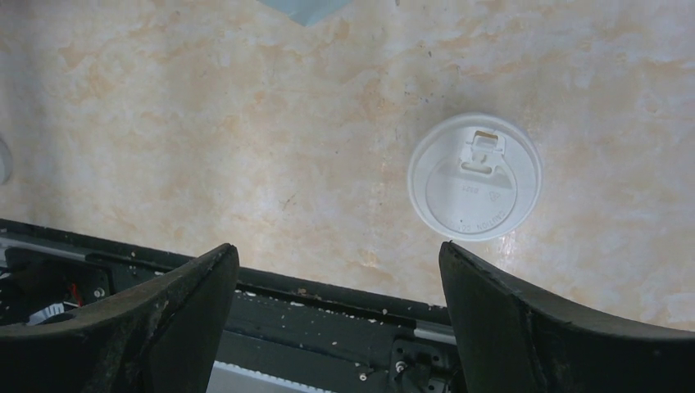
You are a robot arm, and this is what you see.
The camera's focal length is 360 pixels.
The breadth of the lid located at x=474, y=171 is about 85 mm.
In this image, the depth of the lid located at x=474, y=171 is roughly 235 mm.
